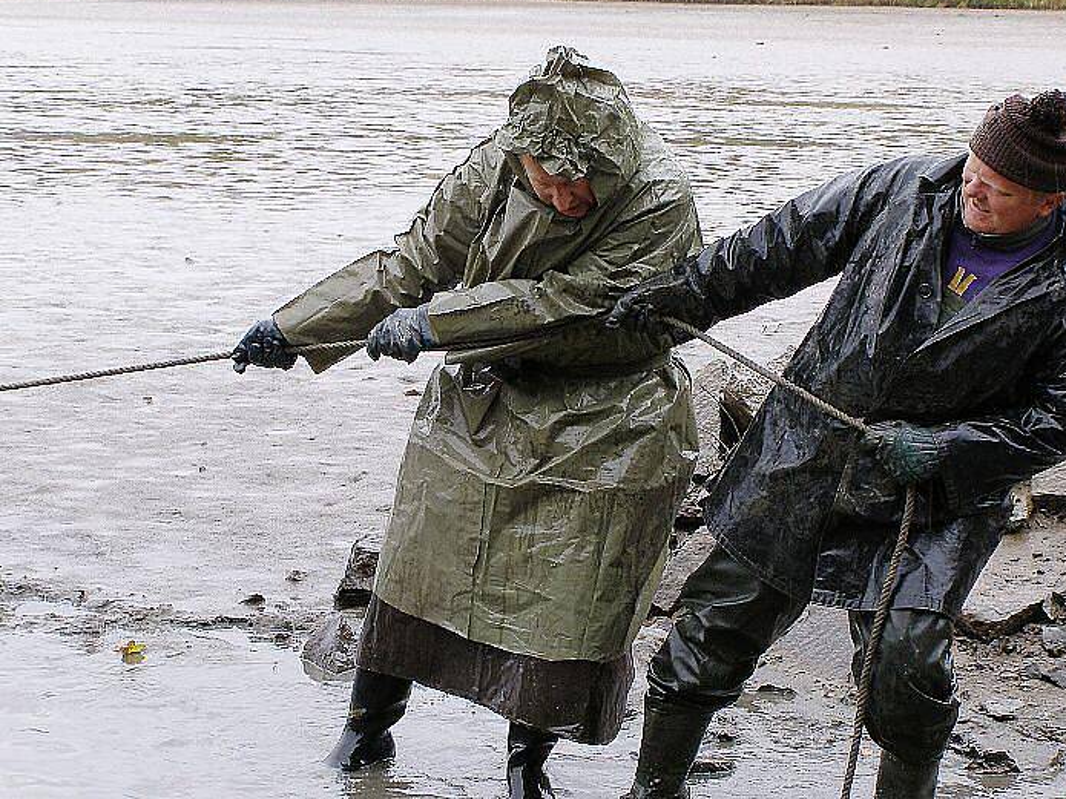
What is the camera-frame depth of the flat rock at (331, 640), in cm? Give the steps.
Opposite edges: (334, 612), (333, 677)
Real size across the view ≈ 19.5 cm
Apparent size = √((334 − 333)² + (677 − 612)²) = 65 px
Focal length ≈ 1750 px
Distance = focal length × real size / apparent size = 1750 × 19.5 / 65 = 525.0 cm
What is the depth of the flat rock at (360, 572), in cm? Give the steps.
Opposite edges: (371, 534), (346, 609)
Real size across the view ≈ 24.8 cm
Apparent size = √((371 − 346)² + (609 − 534)²) = 79 px
Distance = focal length × real size / apparent size = 1750 × 24.8 / 79 = 549.4 cm
